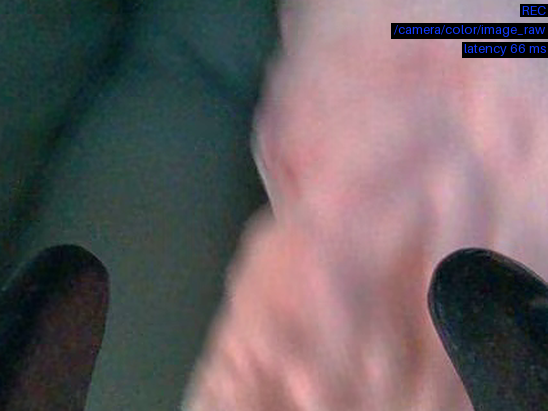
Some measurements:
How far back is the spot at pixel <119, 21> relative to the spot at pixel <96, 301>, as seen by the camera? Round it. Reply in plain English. Behind the spot at pixel <96, 301>, at a greater camera distance, sits the spot at pixel <119, 21>, by 17 centimetres.
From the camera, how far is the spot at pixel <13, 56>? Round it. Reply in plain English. The camera is separated from the spot at pixel <13, 56> by 21 centimetres.
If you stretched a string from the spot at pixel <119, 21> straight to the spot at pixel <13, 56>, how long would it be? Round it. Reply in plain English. Taking depth into account, the spot at pixel <119, 21> and the spot at pixel <13, 56> are 7 centimetres apart.
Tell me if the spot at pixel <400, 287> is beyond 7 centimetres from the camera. yep
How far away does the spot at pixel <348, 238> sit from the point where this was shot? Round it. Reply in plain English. The z-distance from the camera to the spot at pixel <348, 238> is 14 centimetres.
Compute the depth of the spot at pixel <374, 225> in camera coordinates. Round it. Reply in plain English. Judging by eye, the spot at pixel <374, 225> is 14 centimetres from the camera.
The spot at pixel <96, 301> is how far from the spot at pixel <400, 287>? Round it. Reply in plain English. Going straight from the spot at pixel <400, 287> to the spot at pixel <96, 301> covers 8 centimetres.
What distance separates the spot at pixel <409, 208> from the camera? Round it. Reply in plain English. Measured from the camera, the spot at pixel <409, 208> is 14 centimetres away.
